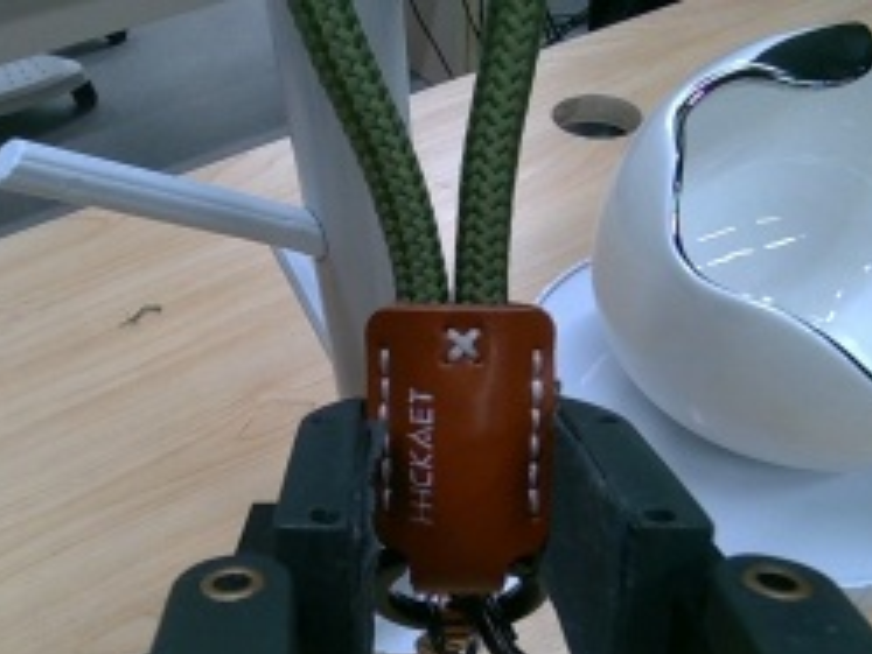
Q1. How much is the width of the brown leather key-fob tag located at x=464, y=393? A rough figure will do.
A1. I'd put it at 2 cm.

Q2. The brown leather key-fob tag located at x=464, y=393 is how far from the camera? A rough figure will do.
A2. 9 cm.

Q3. Along its longest axis, how long is the brown leather key-fob tag located at x=464, y=393? A rough figure will do.
A3. Around 3 cm, longest side.

